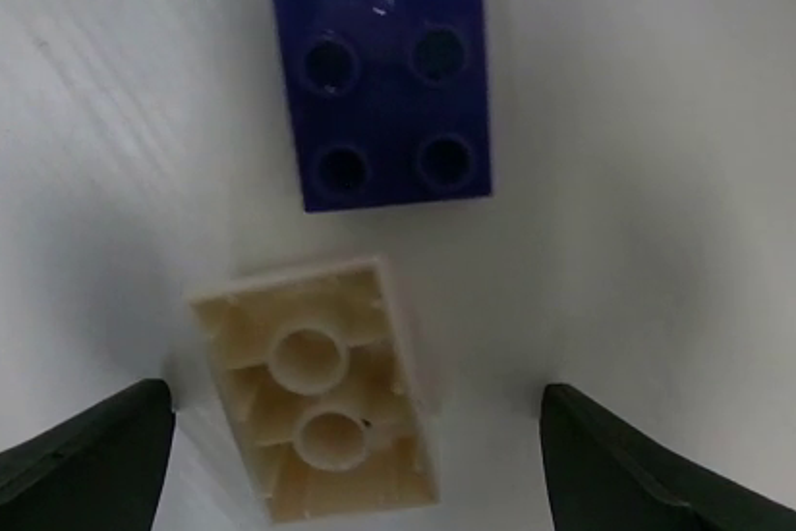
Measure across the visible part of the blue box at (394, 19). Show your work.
Real size: about 3.0 cm
Opposite edges: (277, 28), (484, 13)
Size in pixels = sqrt((484 - 277)^2 + (28 - 13)^2) = 208 px
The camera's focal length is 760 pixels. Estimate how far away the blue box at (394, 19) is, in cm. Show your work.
Depth = focal length * real size / size in pixels = 760 * 3.0 / 208 = 11.0 cm
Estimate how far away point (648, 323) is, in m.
0.141
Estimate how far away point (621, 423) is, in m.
0.117
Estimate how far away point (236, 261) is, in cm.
13.8
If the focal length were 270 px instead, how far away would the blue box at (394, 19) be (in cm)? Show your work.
Depth = focal length * real size / size in pixels = 270 * 3.0 / 208 = 3.9 cm
